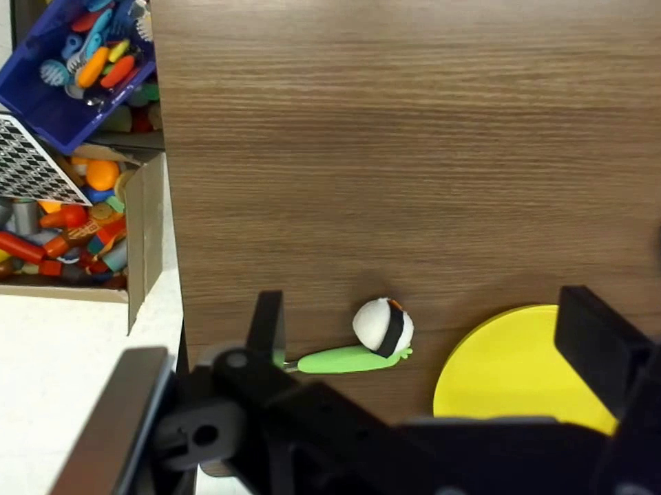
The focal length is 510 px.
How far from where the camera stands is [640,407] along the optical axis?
89 mm

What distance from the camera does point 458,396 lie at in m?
0.463

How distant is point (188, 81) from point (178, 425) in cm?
31.7

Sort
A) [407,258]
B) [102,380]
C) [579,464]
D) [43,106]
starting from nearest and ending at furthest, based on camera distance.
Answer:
[579,464]
[407,258]
[43,106]
[102,380]

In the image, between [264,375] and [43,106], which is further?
[43,106]

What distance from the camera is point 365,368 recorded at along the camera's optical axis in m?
0.447

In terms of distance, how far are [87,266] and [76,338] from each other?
0.913 ft

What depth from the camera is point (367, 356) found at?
17.41 inches

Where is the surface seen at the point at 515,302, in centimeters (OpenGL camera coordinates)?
(16.3, -4.9, -44.3)

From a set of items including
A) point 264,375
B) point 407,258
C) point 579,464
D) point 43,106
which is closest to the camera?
point 579,464

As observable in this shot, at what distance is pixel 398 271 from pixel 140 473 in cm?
35.7

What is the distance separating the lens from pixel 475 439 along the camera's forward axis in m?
0.091

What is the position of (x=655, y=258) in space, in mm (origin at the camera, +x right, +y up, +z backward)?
(280, -9, -431)

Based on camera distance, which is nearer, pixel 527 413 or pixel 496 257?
pixel 496 257

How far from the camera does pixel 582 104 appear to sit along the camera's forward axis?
38.4 cm

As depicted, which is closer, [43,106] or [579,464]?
[579,464]

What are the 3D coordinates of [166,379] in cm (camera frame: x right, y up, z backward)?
(-3.5, -2.8, -10.7)

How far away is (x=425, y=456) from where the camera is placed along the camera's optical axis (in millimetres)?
75

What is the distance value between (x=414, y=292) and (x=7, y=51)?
1004 millimetres

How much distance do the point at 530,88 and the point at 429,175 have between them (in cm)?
9.8

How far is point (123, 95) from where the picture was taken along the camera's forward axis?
2.338 feet

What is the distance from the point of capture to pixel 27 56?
0.718 metres

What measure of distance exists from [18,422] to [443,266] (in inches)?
52.06
